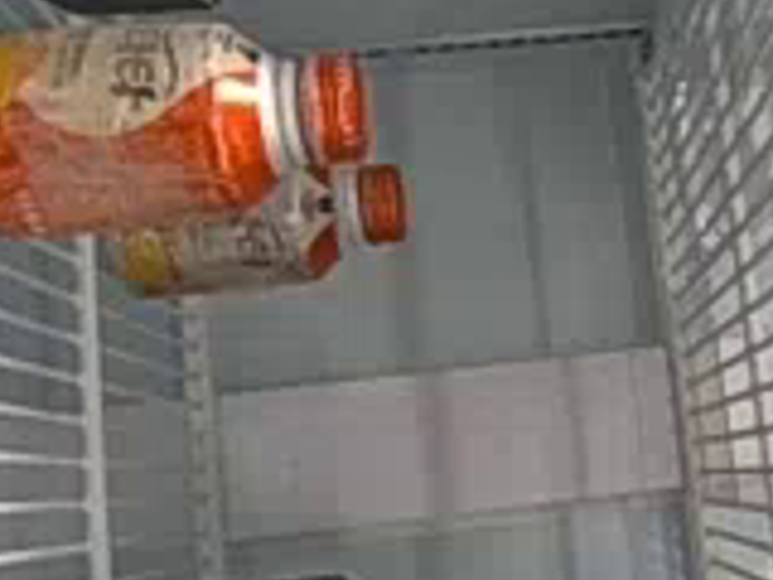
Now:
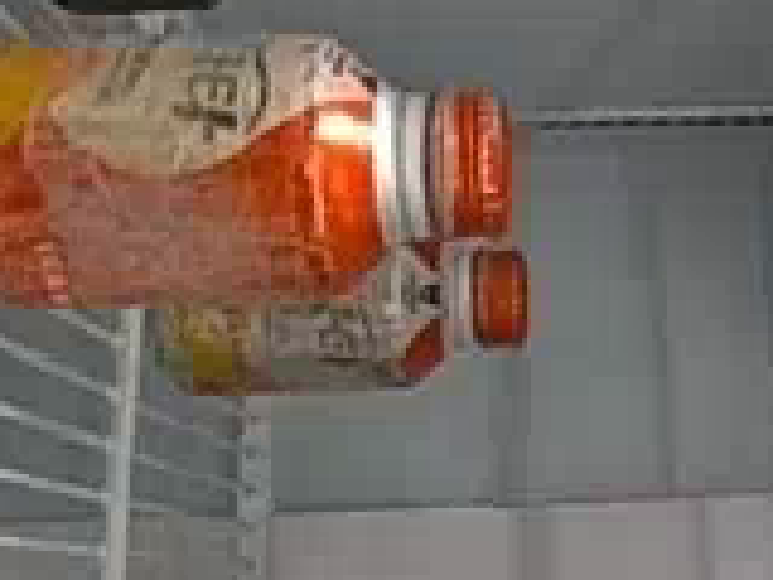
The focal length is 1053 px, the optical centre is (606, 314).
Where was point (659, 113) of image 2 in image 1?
[516, 34]
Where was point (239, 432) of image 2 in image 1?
[181, 330]
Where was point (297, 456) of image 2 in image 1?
[232, 341]
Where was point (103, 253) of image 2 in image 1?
[66, 195]
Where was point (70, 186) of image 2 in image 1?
[38, 149]
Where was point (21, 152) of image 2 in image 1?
[1, 126]
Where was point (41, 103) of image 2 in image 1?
[11, 89]
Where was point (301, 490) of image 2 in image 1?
[238, 371]
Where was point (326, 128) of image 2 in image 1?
[221, 93]
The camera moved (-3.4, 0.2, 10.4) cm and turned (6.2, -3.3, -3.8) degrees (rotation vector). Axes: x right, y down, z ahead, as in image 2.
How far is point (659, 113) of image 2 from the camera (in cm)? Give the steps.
In image 1: (516, 34)
Lens distortion: small
Without the rotation = (516, 34) rotated by (-6.2, 3.3, 3.8) degrees = (593, 150)
Shift in x = 593 - 659 = -66 px
Pixels from centre = 593 - 606 = -13 px
Depth = (focal length * move right - pixels from centre * move ahead) / shift = (1053 * (-3.4) - (-13) * 10.4) / (-66) = (-3580.2 - (-135.2)) / (-66) = -3445 / (-66) = 52.2 cm
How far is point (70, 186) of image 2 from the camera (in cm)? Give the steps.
In image 1: (38, 149)
Lens distortion: small
Without the rotation = (38, 149) rotated by (-6.2, 3.3, 3.8) degrees = (128, 234)
Shift in x = 128 - 70 = 58 px
Pixels from centre = 128 - 606 = -478 px
Depth = (focal length * move right - pixels from centre * move ahead) / shift = (1053 * (-3.4) - (-478) * 10.4) / 58 = (-3580.2 - (-4971.2)) / 58 = 1391 / 58 = 24.0 cm
